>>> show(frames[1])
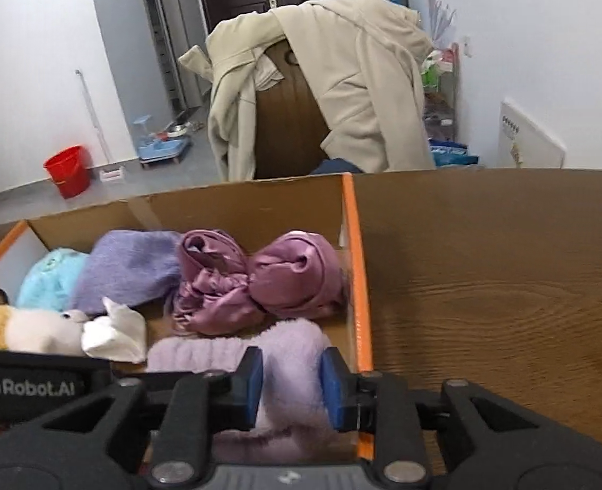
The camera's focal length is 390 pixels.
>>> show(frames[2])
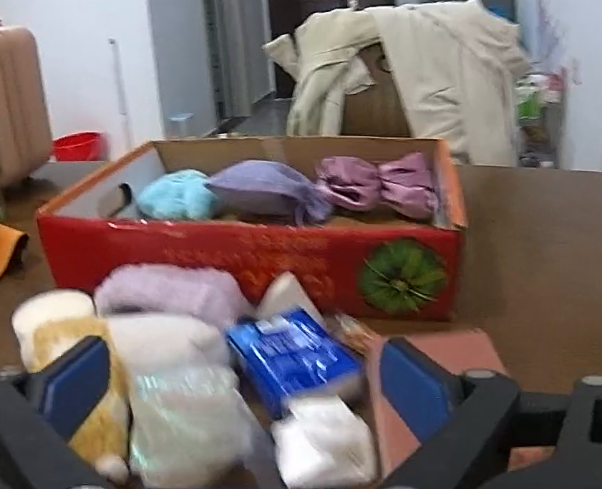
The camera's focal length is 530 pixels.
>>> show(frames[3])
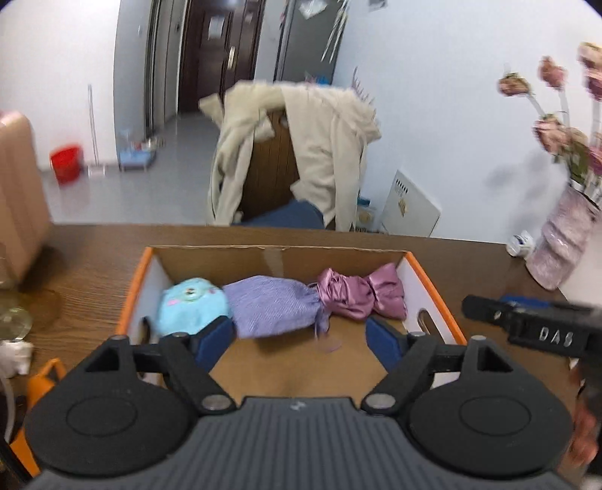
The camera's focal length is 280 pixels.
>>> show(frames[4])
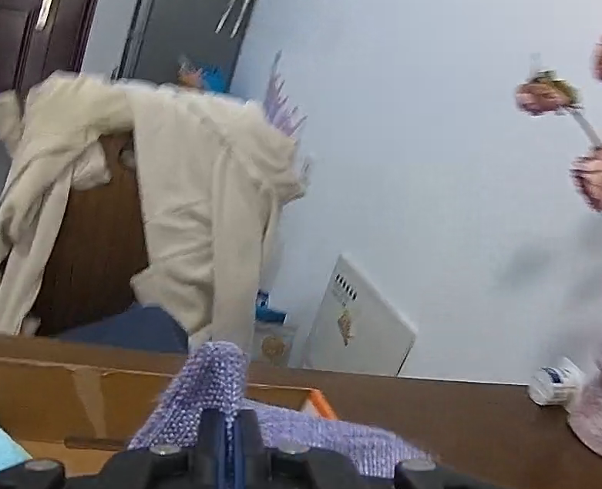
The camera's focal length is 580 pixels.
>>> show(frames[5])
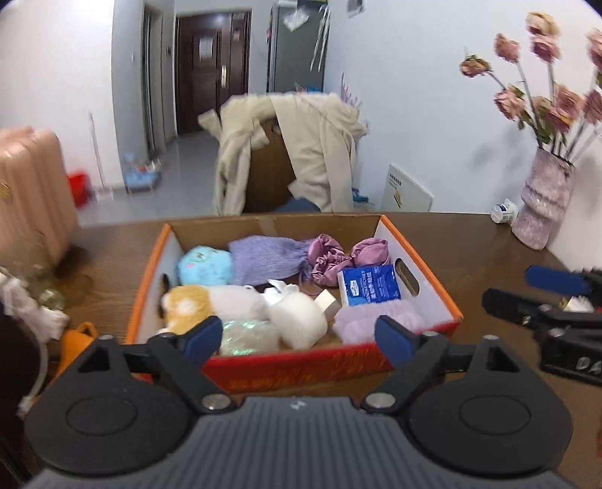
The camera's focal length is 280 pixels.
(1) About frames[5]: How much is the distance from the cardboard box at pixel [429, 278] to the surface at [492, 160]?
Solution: 705 mm
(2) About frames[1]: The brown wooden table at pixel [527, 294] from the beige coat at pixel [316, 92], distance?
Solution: 717 mm
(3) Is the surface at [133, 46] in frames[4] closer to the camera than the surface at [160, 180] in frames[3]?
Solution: no
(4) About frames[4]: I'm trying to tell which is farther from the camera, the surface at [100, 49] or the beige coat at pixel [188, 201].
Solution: the surface at [100, 49]
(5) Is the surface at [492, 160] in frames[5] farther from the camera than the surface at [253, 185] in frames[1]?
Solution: yes
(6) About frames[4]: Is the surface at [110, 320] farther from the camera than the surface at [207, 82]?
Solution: no
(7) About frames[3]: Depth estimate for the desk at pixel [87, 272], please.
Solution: 319 mm
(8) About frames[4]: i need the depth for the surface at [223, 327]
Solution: 1042 mm
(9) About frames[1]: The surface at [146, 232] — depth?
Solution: 301 mm
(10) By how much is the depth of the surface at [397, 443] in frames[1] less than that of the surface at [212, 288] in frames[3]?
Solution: 235 mm
